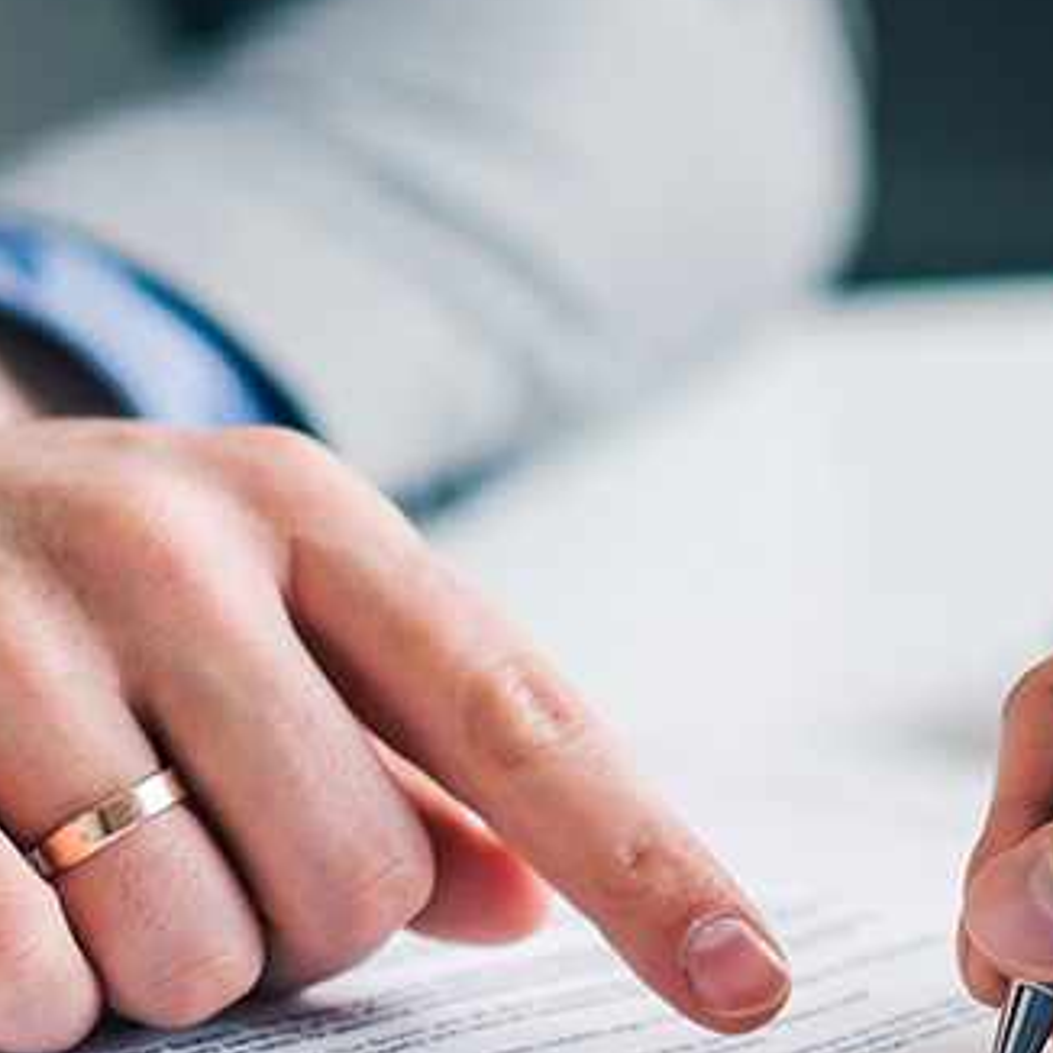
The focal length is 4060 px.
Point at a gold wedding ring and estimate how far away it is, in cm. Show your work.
Location: (108, 822)
Opposite edges: (33, 867), (179, 780)
Size in the image = sqrt((179 - 33)^2 + (867 - 780)^2) = 170 px
Actual size: about 2.3 cm
Distance from the camera = focal length * actual size / size in the image = 4060 * 2.3 / 170 = 54.9 cm
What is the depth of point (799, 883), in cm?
62.0
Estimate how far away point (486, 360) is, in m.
0.807
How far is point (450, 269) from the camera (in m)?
0.804
